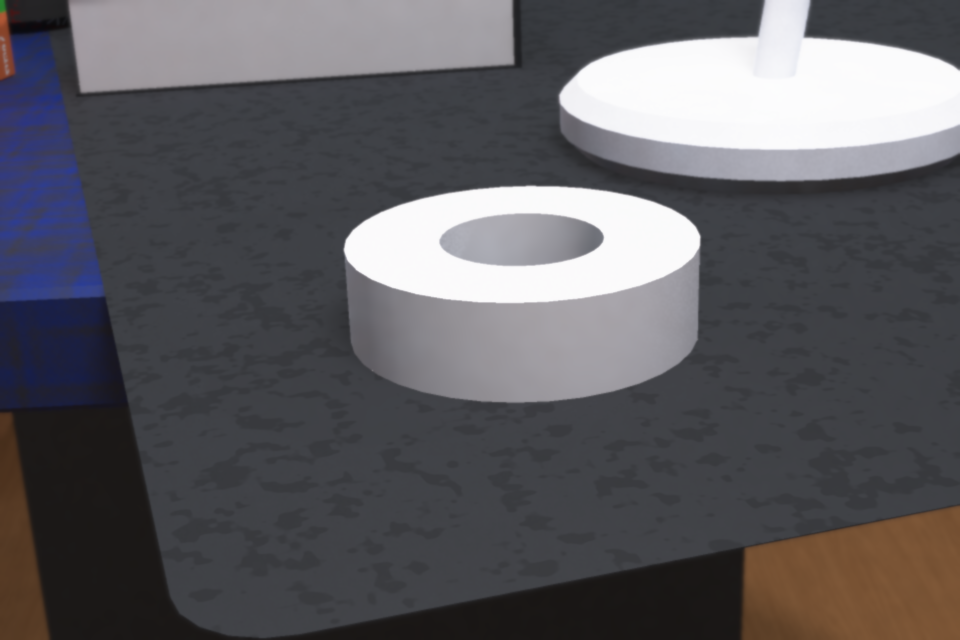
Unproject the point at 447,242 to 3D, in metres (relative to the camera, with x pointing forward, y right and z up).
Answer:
(0.298, -0.006, 0.015)

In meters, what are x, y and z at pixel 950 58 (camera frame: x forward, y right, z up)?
(0.509, 0.159, 0.089)

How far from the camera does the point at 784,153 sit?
0.36 metres

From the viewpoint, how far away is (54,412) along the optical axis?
48.49 inches

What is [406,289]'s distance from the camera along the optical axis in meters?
0.27

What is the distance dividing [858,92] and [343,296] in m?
0.16

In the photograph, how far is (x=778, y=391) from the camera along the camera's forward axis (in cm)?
26.7

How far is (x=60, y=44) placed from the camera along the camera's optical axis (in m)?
0.58

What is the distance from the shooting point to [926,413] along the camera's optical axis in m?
0.26

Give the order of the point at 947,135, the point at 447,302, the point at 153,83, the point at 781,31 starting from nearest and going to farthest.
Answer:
the point at 447,302 < the point at 947,135 < the point at 781,31 < the point at 153,83

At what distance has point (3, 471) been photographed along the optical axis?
2071 mm

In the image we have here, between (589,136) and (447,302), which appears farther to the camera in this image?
(589,136)

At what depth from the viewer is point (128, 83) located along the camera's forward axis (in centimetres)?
50.3

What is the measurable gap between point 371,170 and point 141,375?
0.14 meters

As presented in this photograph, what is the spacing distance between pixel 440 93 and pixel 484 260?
0.624 feet

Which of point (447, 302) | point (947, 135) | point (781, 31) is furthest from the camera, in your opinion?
point (781, 31)

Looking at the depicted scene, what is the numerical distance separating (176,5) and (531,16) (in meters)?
0.16

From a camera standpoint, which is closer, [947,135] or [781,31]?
[947,135]

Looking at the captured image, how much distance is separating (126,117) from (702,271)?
22.3 centimetres

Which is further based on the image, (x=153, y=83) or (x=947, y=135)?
(x=153, y=83)

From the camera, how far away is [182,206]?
15.05 inches

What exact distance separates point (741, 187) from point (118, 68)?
230 millimetres

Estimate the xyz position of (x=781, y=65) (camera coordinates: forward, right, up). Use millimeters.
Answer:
(410, 82, 69)
